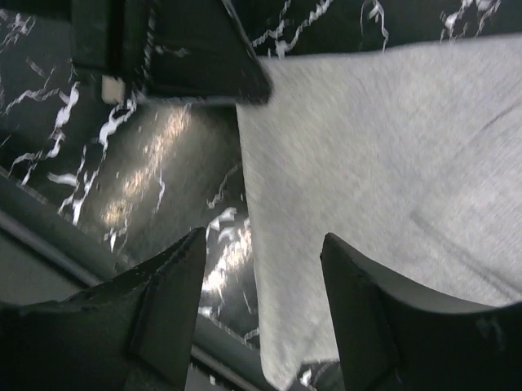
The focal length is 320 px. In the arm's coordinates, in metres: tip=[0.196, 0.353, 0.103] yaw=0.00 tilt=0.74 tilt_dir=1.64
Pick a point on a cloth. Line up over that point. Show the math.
Cloth: at (388, 151)
Spot straight below the gripper: (267, 214)
Error right in the picture ≈ 0.084 m
Error up in the picture ≈ 0.043 m
Picture right, in the arm's axes = (cos(yaw), sin(yaw)) = (cos(0.00), sin(0.00)) = (1.000, 0.000)
Picture up, in the arm's axes = (-sin(yaw), cos(yaw)) = (0.000, 1.000)
Move = error right × picture right + error up × picture up = 0.084 × (1.000, 0.000) + 0.043 × (0.000, 1.000) = (0.084, 0.043) m
Target = tip + move = (0.196, 0.353) + (0.084, 0.043) = (0.280, 0.396) m
Length of the move = √(0.084² + 0.043²) = 0.094 m
Lined up before moving (within 0.02 m)? 0.094 ≥ 0.02, so no
